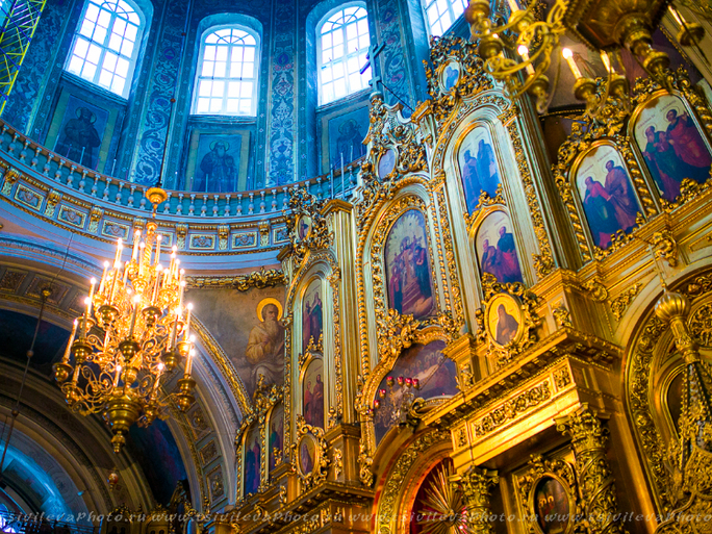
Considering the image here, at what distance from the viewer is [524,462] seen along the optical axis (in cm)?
731

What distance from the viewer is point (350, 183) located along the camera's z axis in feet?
45.5

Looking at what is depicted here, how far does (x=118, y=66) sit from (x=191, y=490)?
33.7 feet

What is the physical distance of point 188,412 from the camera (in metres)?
13.3

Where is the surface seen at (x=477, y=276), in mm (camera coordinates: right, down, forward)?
(1572, 121, 8625)

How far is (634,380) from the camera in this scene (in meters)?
6.73

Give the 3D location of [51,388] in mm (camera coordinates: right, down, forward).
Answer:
(-6996, 2798, 15097)

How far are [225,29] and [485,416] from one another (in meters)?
14.2

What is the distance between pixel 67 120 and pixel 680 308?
13.3 metres

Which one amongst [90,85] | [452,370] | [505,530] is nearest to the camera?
[505,530]

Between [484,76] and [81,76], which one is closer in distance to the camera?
[484,76]

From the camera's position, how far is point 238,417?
12679mm

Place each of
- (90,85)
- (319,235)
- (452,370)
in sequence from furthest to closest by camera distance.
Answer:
1. (90,85)
2. (319,235)
3. (452,370)

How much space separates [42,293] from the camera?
13048 millimetres

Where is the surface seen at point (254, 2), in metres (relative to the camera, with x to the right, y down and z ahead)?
(-2.76, -7.18, 17.94)

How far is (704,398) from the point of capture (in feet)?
17.3

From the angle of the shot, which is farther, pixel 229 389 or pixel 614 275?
pixel 229 389

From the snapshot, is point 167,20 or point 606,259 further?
point 167,20

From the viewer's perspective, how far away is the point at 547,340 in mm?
6761

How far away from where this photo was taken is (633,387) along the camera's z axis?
671 centimetres

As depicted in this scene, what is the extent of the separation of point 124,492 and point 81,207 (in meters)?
6.51

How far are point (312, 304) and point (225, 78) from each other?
26.3 ft

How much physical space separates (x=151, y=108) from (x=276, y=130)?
2977mm
